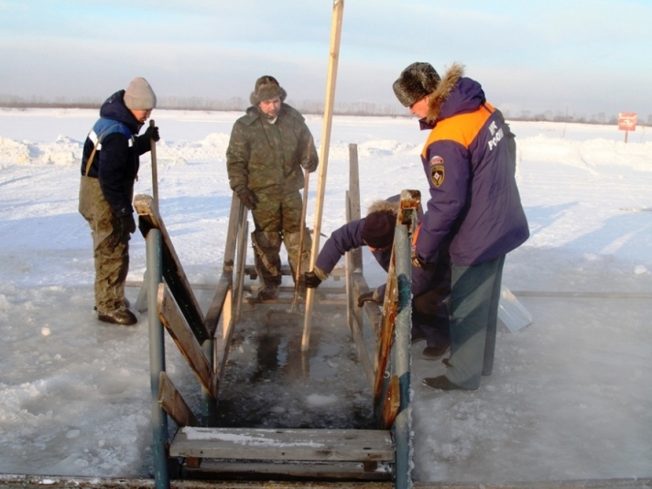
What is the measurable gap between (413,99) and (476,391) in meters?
1.76

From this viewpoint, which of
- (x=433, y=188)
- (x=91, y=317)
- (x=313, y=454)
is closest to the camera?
(x=313, y=454)

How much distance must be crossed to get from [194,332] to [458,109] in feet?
6.06

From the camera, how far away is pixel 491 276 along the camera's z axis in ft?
11.2

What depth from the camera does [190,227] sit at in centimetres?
813

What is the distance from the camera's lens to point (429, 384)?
357 centimetres

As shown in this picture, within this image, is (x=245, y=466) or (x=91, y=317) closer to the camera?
(x=245, y=466)

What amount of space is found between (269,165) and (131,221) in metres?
1.21

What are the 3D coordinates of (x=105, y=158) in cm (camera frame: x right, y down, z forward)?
(-147, -57, 395)

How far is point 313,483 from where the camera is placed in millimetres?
2461

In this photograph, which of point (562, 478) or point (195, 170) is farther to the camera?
point (195, 170)

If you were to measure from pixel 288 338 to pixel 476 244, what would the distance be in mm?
1781

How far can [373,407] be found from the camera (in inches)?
135

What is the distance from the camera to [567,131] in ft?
135

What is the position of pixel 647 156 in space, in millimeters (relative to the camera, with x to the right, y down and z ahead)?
(10922, -2999, 20044)

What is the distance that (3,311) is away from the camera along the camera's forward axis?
4535mm

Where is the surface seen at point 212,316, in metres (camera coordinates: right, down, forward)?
(-0.67, 0.42, 3.50)

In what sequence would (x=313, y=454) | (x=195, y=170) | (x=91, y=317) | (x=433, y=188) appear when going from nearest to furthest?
(x=313, y=454) < (x=433, y=188) < (x=91, y=317) < (x=195, y=170)

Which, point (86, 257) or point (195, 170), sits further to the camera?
point (195, 170)

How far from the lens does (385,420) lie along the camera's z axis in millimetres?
2589

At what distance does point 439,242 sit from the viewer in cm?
318

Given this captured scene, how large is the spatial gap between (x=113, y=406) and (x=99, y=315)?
4.51 ft

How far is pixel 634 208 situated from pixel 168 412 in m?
10.0
